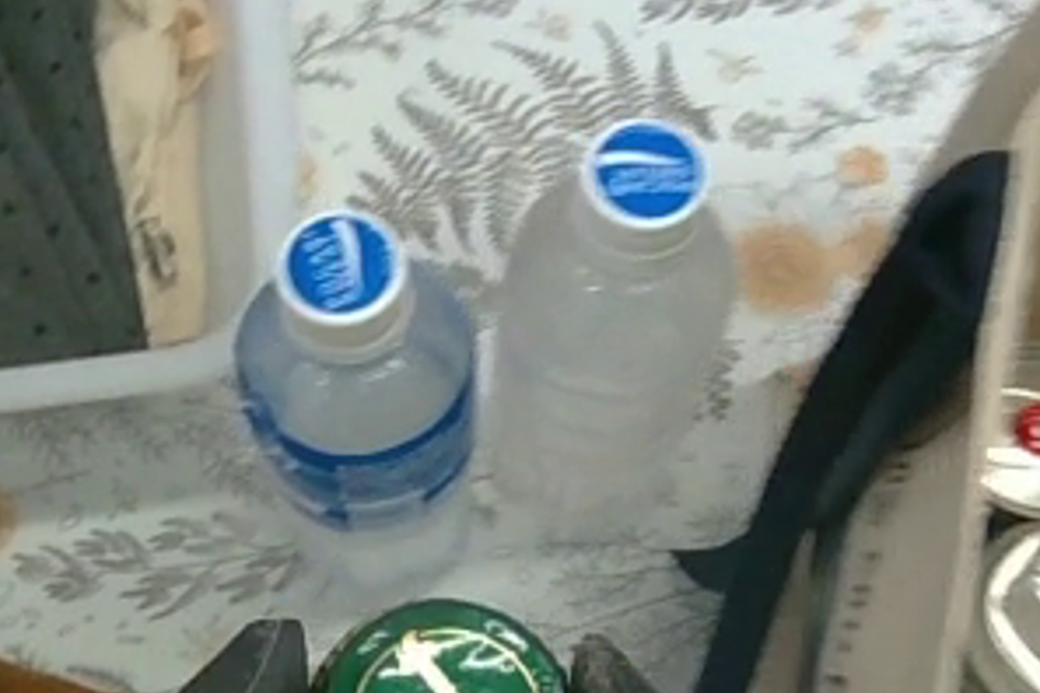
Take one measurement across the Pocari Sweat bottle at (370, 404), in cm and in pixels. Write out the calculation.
True span ~ 5.9 cm
Opposite edges: (243, 404), (474, 404)
Span in pixels = 474 - 243 = 231 px
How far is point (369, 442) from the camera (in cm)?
34.0
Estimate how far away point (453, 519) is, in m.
0.43
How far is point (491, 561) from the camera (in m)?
0.50
